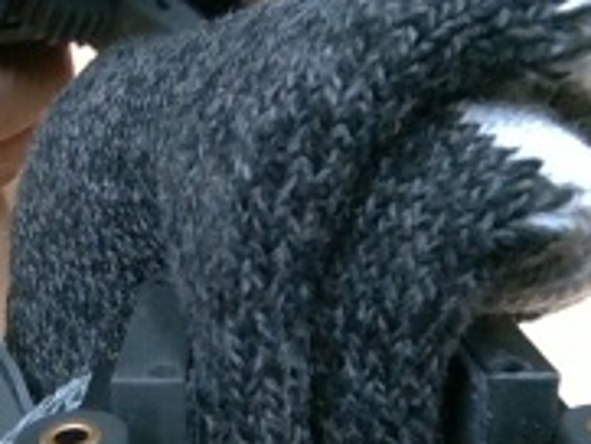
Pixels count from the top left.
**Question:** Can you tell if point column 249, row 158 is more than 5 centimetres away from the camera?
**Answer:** Yes.

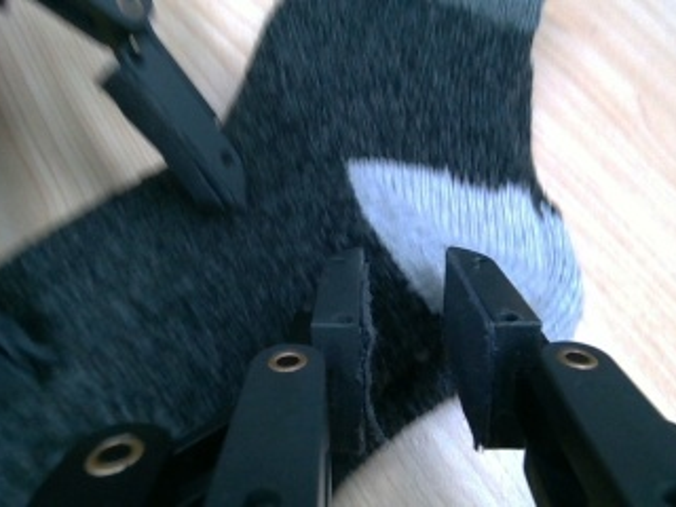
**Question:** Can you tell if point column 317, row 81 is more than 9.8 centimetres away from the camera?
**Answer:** Yes.

